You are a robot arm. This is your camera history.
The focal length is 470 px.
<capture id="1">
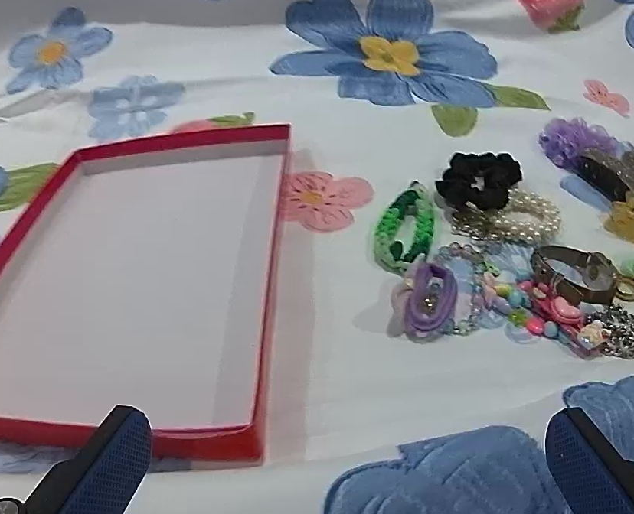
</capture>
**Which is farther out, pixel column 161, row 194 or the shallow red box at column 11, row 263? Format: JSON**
{"value": "pixel column 161, row 194"}

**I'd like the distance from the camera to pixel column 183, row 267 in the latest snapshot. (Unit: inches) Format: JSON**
{"value_in": 12.0}

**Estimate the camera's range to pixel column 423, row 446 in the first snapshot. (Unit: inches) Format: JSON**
{"value_in": 6.8}

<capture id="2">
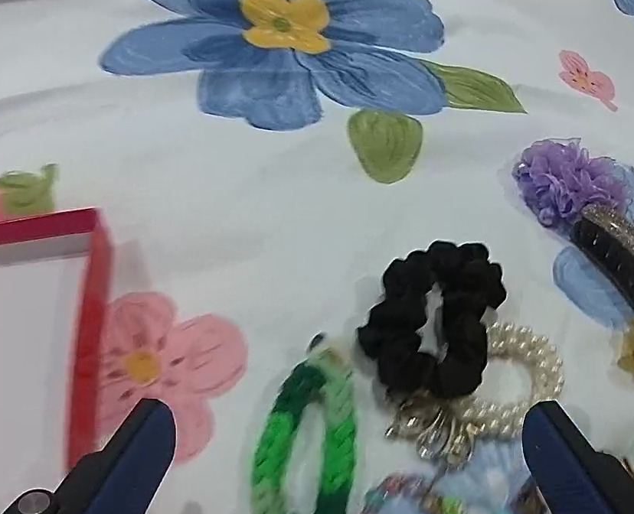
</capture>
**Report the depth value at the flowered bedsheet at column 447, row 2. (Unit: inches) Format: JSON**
{"value_in": 16.0}

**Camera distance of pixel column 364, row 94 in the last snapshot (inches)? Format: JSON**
{"value_in": 12.9}

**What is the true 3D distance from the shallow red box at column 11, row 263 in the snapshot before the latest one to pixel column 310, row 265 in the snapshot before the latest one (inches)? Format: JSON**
{"value_in": 9.0}

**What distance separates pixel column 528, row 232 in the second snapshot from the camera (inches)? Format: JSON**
{"value_in": 10.6}

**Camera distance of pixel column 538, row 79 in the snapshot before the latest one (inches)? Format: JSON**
{"value_in": 21.8}

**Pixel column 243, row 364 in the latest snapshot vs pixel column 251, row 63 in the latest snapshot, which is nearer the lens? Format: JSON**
{"value": "pixel column 243, row 364 in the latest snapshot"}

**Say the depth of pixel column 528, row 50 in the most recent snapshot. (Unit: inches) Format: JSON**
{"value_in": 16.2}

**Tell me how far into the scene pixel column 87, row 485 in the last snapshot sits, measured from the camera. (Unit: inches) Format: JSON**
{"value_in": 3.0}

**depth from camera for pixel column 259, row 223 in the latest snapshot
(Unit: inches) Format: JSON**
{"value_in": 9.5}

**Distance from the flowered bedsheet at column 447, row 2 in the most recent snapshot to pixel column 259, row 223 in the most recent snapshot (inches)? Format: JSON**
{"value_in": 12.9}

